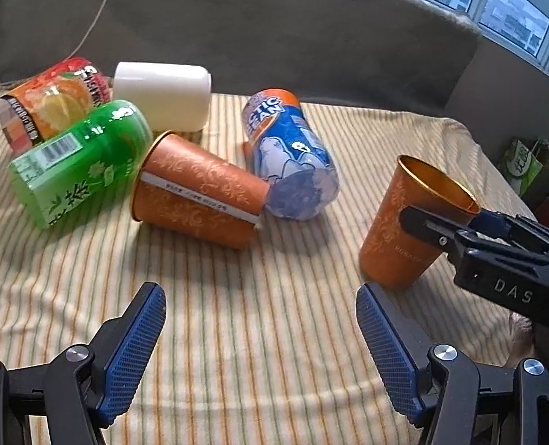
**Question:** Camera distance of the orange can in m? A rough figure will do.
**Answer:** 0.22

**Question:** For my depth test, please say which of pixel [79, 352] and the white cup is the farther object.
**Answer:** white cup

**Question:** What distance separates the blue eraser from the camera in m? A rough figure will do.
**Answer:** no blue eraser visible

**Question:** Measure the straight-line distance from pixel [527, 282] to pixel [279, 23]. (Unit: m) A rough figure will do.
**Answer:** 0.43

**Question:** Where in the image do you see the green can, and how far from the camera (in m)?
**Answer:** [81, 161], 0.21 m

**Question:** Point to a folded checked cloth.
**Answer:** not in view

